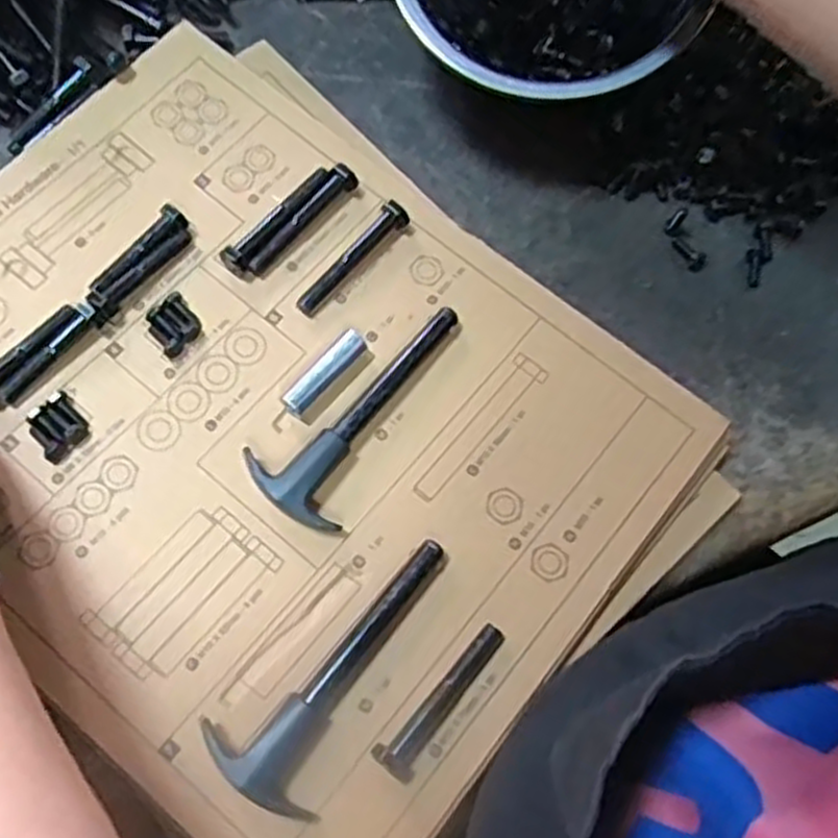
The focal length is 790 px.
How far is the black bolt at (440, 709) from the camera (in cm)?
34.5
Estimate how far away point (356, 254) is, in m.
0.401
